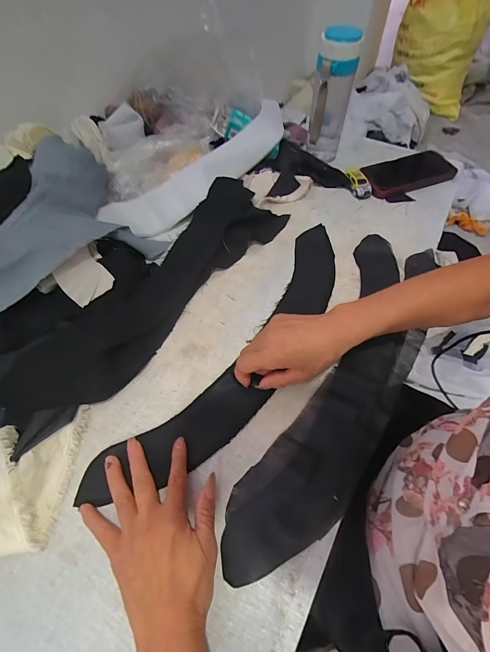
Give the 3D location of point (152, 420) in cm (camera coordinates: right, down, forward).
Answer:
(-10.4, 10.7, 35.6)

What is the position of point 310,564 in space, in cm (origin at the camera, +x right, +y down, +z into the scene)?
(6.0, 21.7, 28.4)

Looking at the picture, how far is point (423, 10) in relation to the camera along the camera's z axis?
128.2 centimetres

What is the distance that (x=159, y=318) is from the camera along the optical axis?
0.422 metres

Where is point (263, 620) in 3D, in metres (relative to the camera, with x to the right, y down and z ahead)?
(0.016, 0.250, 0.265)

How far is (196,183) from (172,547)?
48.2cm

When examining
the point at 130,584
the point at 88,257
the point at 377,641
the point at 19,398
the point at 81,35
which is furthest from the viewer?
the point at 81,35

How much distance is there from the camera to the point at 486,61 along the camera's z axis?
1542 mm

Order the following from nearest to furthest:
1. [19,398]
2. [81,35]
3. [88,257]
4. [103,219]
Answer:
[19,398]
[88,257]
[103,219]
[81,35]

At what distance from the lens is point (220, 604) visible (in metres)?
0.272

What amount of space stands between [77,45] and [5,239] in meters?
0.416

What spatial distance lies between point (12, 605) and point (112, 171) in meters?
0.550

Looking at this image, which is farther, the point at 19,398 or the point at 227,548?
the point at 19,398

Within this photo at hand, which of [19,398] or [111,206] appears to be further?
[111,206]

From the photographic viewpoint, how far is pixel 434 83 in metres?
1.442

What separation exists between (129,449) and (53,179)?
1.214ft

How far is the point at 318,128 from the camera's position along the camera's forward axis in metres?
0.534

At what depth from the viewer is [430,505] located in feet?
0.977

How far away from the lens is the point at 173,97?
57.2 centimetres

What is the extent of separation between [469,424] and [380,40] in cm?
242.9

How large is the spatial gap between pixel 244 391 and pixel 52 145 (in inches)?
17.11

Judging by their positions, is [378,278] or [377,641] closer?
[377,641]

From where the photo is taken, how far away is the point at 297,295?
44.2 cm
